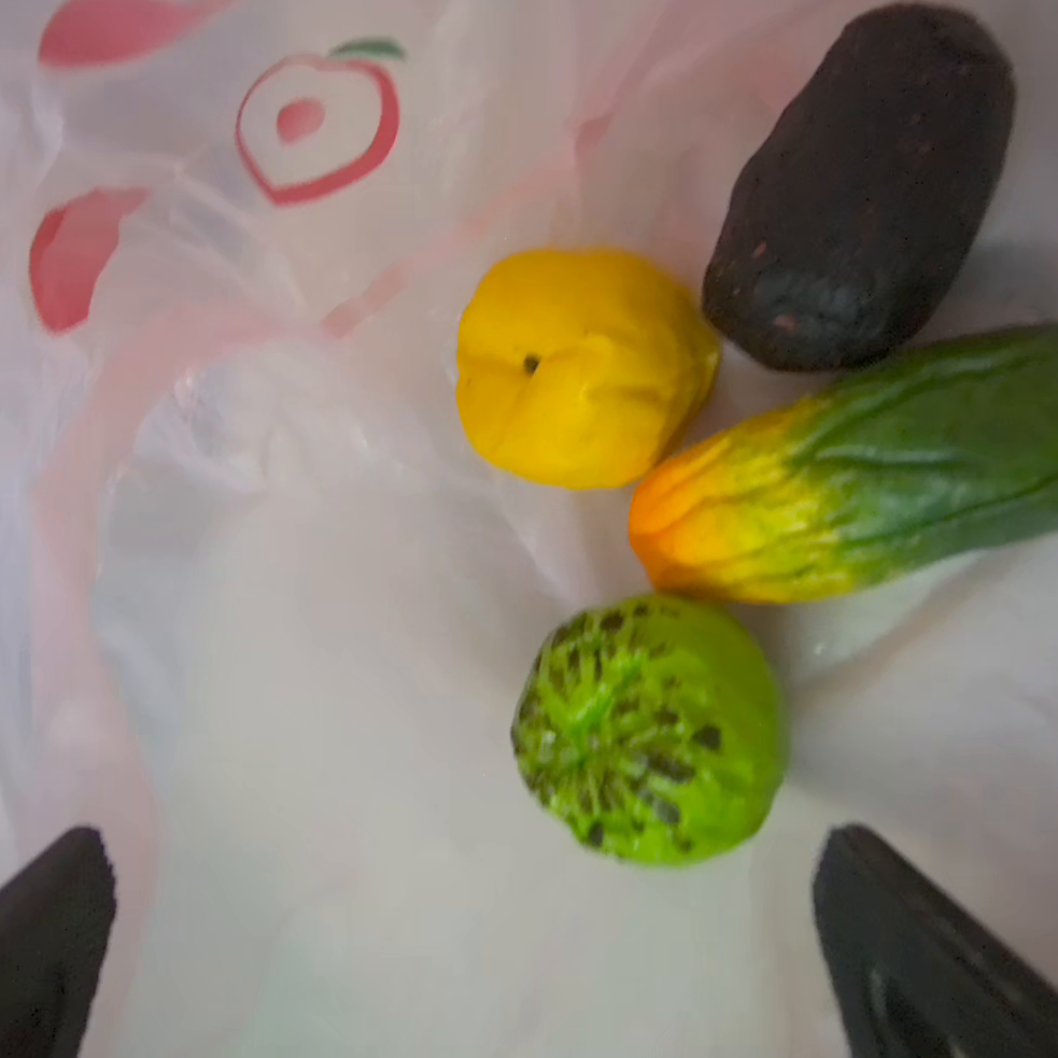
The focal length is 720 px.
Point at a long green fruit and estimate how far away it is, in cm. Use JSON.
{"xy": [989, 440], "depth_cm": 15.4}
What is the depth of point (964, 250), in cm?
17.1
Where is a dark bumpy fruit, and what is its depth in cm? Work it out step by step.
Location: (866, 185)
Edges: (773, 130), (967, 253)
Apparent span = √((967 - 773)² + (253 - 130)²) = 230 px
True span ≈ 5.3 cm
Depth = focal length · true span / apparent span = 720 · 5.3 / 230 = 16.6 cm
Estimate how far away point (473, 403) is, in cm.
22.5
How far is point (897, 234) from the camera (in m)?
0.163
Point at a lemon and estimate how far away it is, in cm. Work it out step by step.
Location: (587, 347)
Edges: (459, 368), (717, 368)
Apparent span = 717 - 459 = 258 px
True span ≈ 7.7 cm
Depth = focal length · true span / apparent span = 720 · 7.7 / 258 = 21.5 cm
